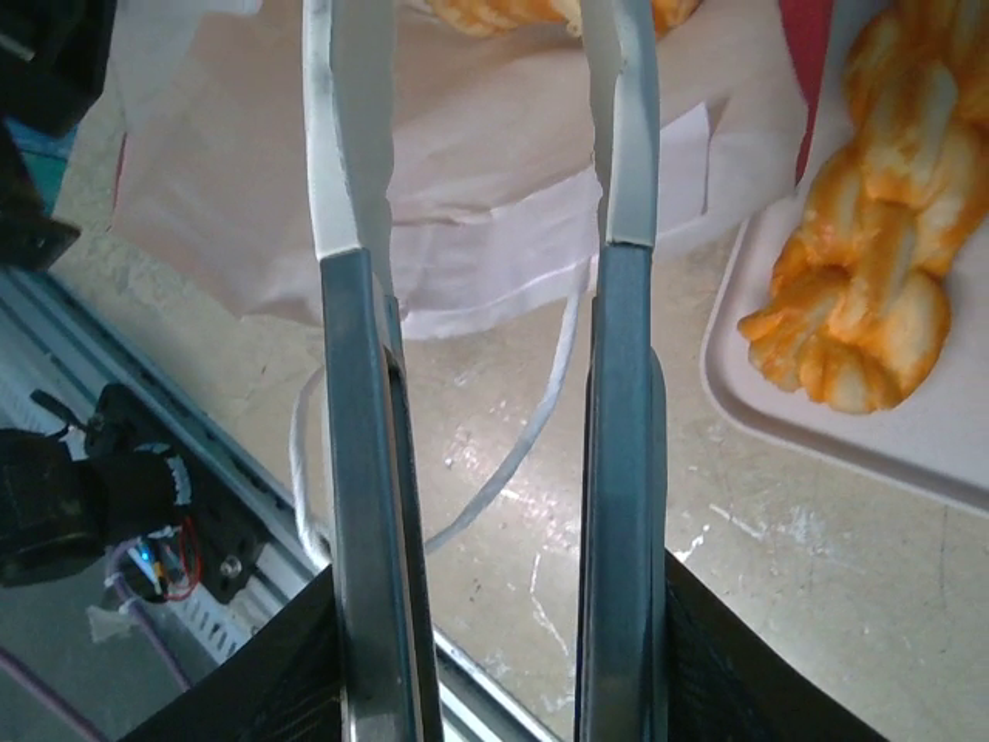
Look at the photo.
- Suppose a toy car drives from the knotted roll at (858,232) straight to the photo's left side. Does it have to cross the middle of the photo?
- Yes
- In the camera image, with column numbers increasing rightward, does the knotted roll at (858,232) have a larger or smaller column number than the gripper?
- Larger
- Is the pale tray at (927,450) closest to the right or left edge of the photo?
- Right
